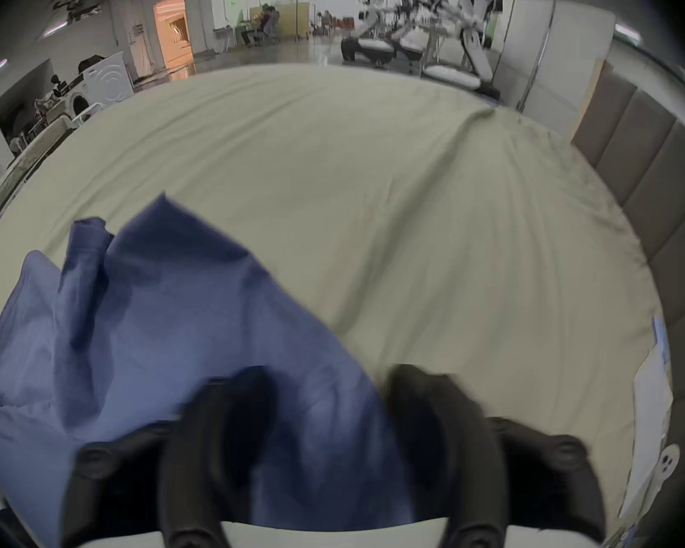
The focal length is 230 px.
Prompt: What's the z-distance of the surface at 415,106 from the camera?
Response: 30.5 centimetres

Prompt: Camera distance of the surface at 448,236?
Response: 15.8 centimetres

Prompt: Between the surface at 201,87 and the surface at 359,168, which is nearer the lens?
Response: the surface at 359,168

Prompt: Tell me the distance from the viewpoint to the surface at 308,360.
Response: 9.8 centimetres

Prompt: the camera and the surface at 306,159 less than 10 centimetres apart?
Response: no

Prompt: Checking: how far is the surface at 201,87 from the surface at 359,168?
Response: 51.8 centimetres

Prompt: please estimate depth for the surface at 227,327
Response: 10.1 centimetres

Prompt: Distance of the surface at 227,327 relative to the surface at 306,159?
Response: 16.2 centimetres

